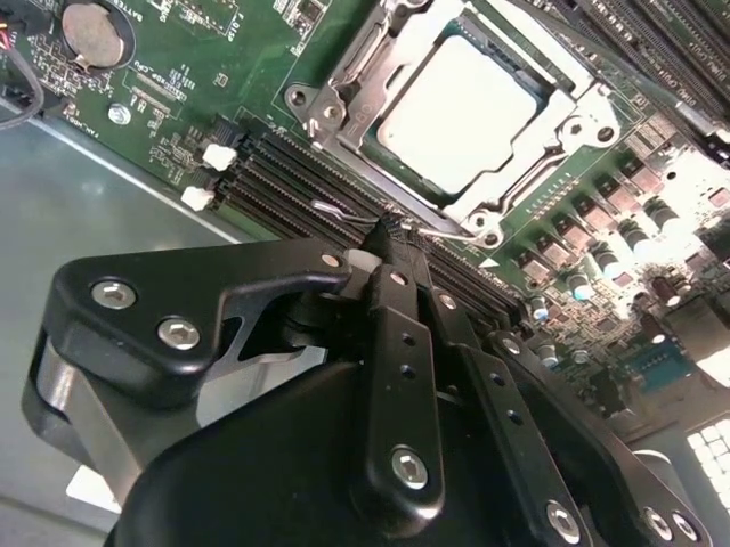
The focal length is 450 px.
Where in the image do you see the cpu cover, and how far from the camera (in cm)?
(343,96), 15.4 cm

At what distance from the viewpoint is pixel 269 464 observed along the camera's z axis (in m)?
0.062

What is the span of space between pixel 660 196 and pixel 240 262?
6.31 inches

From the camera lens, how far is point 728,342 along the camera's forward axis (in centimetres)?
17.4

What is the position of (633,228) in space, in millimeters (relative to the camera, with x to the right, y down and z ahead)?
(108, -17, 178)

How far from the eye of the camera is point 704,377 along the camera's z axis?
19.8cm

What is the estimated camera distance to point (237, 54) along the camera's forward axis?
0.503 ft

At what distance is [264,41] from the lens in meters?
0.151

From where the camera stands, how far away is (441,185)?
16.6 centimetres

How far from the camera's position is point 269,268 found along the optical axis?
96 mm

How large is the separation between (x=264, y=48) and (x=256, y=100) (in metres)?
0.018

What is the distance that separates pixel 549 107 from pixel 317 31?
80 mm

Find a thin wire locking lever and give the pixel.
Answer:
[342, 215]

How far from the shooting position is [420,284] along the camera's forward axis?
128mm

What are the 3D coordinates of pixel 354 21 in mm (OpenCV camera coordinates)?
(-3, -81, 144)

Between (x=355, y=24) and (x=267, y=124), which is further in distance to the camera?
(x=267, y=124)

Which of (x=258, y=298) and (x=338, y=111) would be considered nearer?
(x=258, y=298)

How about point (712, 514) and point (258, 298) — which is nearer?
point (258, 298)

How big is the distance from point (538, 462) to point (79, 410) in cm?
7.4
